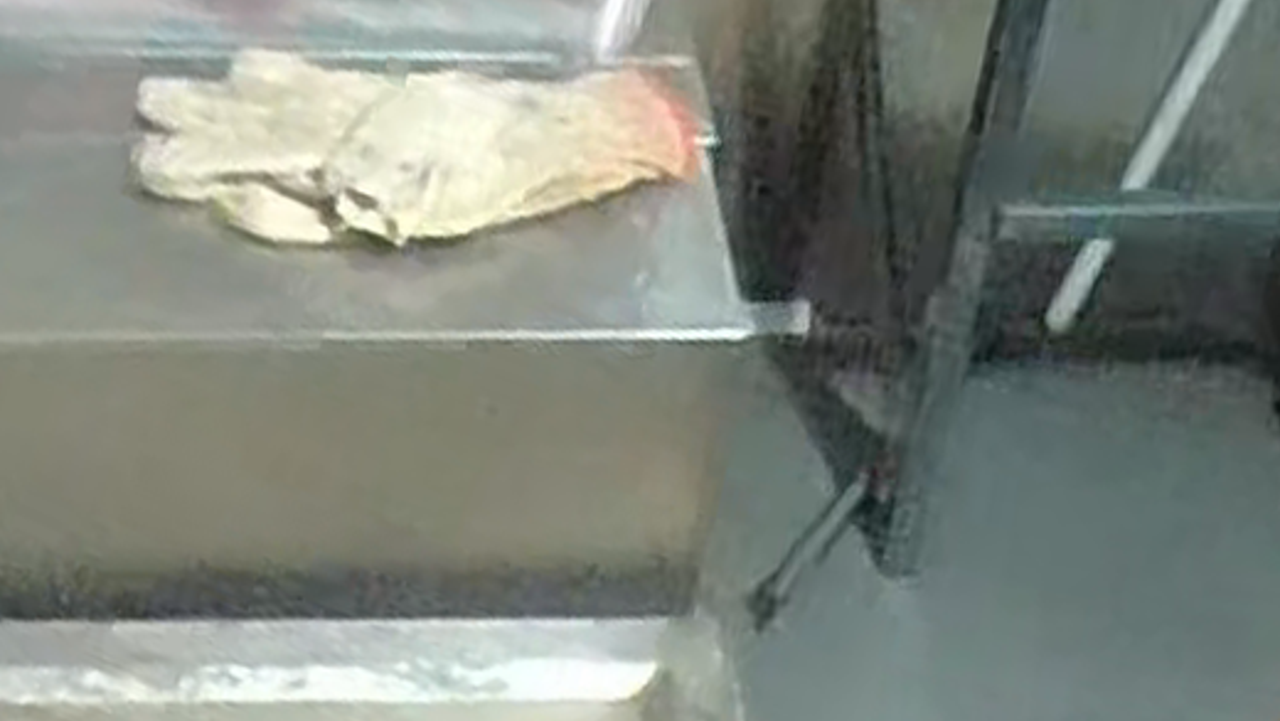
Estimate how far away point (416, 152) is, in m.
0.67
